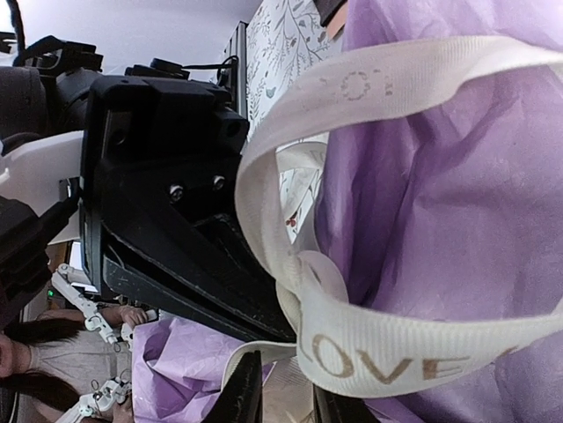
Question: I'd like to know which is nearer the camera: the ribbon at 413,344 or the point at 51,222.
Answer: the ribbon at 413,344

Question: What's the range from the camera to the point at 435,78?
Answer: 2.6 inches

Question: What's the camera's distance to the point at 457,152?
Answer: 2.9 inches

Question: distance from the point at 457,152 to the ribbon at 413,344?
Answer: 2.1 inches

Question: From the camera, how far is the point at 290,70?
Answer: 10.6 inches

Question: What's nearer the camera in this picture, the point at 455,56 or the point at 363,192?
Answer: the point at 455,56

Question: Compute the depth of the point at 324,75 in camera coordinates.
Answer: 2.8 inches

